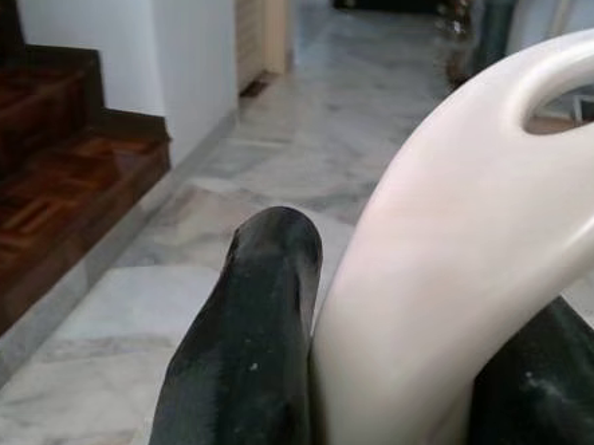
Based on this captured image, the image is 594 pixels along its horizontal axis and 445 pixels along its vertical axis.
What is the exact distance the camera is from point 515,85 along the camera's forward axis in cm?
6.5

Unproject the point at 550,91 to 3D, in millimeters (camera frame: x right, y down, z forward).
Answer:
(31, -16, 67)

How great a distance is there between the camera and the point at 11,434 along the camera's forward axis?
929mm

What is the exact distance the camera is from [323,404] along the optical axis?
64mm

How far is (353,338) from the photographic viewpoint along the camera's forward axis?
6.1 centimetres

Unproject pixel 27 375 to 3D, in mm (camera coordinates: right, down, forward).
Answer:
(-517, 295, 1037)

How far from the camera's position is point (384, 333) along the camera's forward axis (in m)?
0.058

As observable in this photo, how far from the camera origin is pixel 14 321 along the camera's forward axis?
1.014 metres

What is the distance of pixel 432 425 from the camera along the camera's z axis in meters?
0.059

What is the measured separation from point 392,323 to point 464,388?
0.011 meters

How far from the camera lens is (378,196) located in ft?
0.219

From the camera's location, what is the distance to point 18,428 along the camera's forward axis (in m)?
0.939

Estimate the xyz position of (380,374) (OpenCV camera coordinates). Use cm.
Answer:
(0.9, 1.6, 5.8)
